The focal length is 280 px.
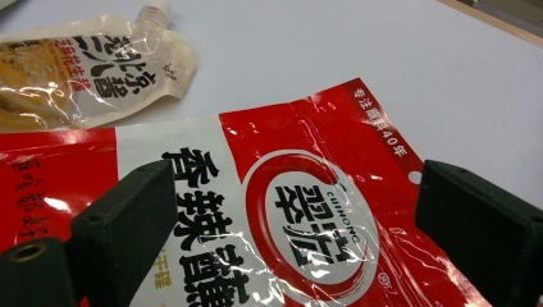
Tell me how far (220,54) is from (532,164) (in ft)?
0.777

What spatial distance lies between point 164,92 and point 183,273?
101 millimetres

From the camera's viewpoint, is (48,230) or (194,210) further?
(194,210)

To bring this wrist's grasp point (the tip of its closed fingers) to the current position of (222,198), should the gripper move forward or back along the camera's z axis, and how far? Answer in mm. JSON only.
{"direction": "forward", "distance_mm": 27}

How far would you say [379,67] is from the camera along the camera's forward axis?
0.231m

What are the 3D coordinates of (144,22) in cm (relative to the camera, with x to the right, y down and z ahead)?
(-9.0, -9.3, 19.6)

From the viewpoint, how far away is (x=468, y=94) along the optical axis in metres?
0.231

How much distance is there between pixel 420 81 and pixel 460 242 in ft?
0.623

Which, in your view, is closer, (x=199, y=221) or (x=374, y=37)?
(x=199, y=221)

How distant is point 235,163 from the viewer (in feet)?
0.503

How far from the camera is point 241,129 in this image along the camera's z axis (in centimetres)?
16.9

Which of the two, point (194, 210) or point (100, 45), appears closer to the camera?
point (194, 210)

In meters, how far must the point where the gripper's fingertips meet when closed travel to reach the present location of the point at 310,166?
0.048

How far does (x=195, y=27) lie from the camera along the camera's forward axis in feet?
0.727

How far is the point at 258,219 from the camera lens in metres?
0.136

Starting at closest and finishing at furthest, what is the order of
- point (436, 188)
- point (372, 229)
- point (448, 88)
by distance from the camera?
point (436, 188) < point (372, 229) < point (448, 88)

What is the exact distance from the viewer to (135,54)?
7.33 inches

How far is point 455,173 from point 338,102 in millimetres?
110

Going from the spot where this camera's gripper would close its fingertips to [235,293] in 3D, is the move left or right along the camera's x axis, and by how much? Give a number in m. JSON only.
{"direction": "left", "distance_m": 0.024}

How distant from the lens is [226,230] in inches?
5.11

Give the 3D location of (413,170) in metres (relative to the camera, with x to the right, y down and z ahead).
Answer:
(0.080, 0.010, 0.156)

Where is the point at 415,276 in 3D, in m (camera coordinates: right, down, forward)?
(0.067, 0.057, 0.128)

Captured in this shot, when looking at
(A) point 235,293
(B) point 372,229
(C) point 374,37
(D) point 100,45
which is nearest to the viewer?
(A) point 235,293

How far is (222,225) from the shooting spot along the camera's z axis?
13.1cm

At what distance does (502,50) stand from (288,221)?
0.996 feet

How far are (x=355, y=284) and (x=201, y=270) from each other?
68mm

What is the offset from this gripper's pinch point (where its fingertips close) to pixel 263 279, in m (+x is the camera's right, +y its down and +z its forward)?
(-0.012, 0.049, 0.009)
